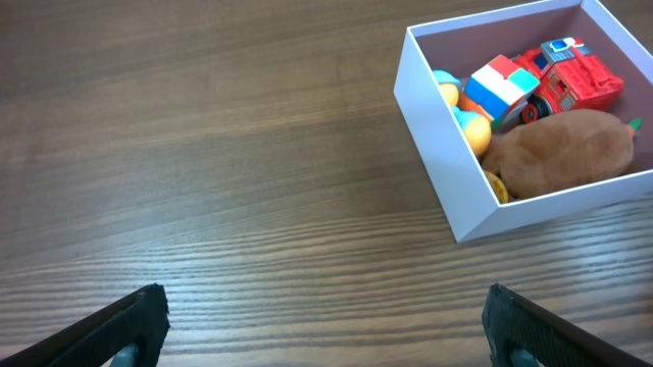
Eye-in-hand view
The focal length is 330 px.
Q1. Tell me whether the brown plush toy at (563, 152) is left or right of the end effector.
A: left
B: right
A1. B

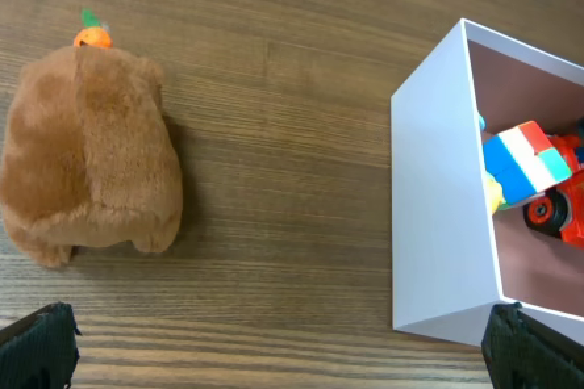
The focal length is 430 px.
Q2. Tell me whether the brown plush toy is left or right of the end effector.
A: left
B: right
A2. A

